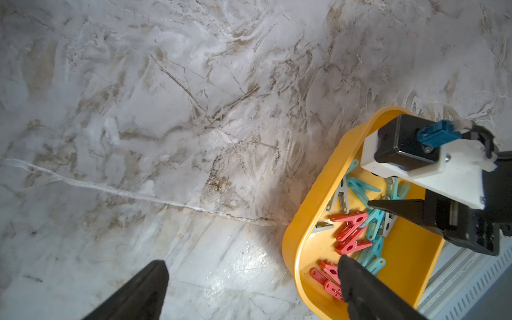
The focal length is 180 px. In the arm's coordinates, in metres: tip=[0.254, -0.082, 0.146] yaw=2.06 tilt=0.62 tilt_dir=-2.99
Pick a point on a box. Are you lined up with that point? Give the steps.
Box: pixel (312, 199)
Going straight down, the gripper lands at: (229, 220)
Gap right in the image ≈ 0.094 m
Gap up in the image ≈ 0.025 m
Image right, in the arm's axes = (cos(yaw), sin(yaw)) = (cos(2.06), sin(2.06)) = (-0.470, 0.883)
Image up, in the arm's axes = (-sin(yaw), cos(yaw)) = (-0.883, -0.470)
Move = gap right × image right + gap up × image up = 0.094 × (-0.470, 0.883) + 0.025 × (-0.883, -0.470) = (-0.066, 0.071) m
Goal = tip + move = (0.254, -0.082) + (-0.066, 0.071) = (0.188, -0.011) m
Distance to move = √((-0.066)² + 0.071²) = 0.097 m
Lined up (within 0.02 m)? 0.097 ≥ 0.02, so no
